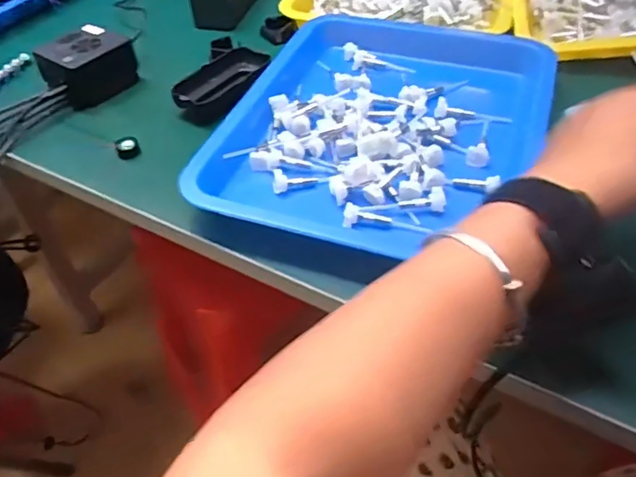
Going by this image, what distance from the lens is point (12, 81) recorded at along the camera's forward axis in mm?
607

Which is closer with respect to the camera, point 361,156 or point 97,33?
point 361,156

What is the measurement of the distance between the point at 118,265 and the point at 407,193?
0.840 meters

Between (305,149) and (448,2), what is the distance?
28.5 centimetres

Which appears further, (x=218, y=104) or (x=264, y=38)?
(x=264, y=38)

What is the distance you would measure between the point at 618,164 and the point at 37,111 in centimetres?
51.6

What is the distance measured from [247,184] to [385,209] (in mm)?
118

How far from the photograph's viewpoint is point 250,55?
0.593 m

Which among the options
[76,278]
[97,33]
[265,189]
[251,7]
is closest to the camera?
[265,189]

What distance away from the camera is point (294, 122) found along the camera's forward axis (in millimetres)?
508

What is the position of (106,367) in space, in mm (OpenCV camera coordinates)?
(-505, 307, 1320)

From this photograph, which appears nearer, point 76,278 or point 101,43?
point 101,43

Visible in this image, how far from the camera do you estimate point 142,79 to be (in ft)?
1.977

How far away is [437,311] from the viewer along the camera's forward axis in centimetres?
24.8

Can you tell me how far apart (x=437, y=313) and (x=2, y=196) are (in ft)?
3.050

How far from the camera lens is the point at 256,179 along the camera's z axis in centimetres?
46.7

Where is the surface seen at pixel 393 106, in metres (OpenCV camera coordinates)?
(0.069, -0.123, 0.517)

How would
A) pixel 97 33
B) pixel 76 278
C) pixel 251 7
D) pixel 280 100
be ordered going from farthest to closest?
pixel 76 278, pixel 251 7, pixel 97 33, pixel 280 100

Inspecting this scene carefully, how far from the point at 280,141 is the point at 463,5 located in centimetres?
30.3

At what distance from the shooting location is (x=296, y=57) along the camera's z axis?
22.64 inches

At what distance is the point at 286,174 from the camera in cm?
47.4

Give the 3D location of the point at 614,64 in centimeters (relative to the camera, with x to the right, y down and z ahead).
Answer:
(27.9, -16.6, 53.2)

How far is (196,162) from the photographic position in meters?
0.447
